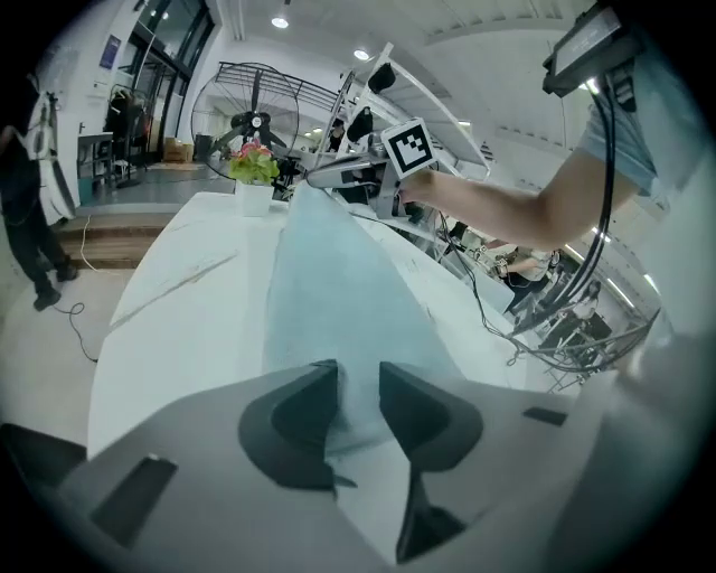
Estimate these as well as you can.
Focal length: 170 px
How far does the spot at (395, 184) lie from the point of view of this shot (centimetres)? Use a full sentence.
From the lens, the spot at (395, 184) is about 22.0 centimetres away.

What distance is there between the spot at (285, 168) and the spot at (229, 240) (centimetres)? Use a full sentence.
The direct distance between the spot at (285, 168) and the spot at (229, 240) works out to 249.8 centimetres.

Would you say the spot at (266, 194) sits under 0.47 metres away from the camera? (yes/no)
Yes

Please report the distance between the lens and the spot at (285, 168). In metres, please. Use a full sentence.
The camera is separated from the spot at (285, 168) by 2.004 metres.

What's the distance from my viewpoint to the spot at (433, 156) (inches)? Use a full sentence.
From the lens, the spot at (433, 156) is about 7.6 inches away.

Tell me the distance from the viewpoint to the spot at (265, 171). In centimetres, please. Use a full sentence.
The spot at (265, 171) appears at a camera distance of 26.4 centimetres.

